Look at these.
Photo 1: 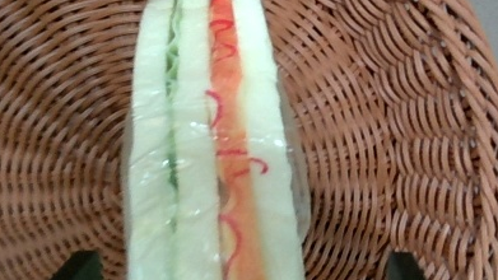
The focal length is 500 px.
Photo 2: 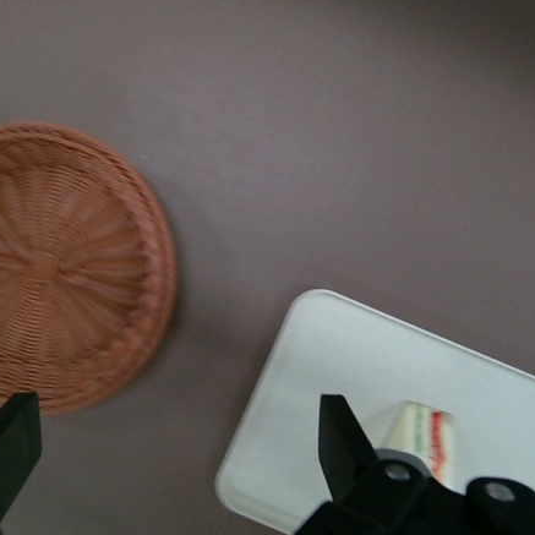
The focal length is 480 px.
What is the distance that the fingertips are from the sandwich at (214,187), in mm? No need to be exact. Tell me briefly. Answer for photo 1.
My estimate: 37 mm.
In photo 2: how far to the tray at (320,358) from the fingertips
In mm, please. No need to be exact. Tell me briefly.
Around 373 mm to the tray at (320,358).
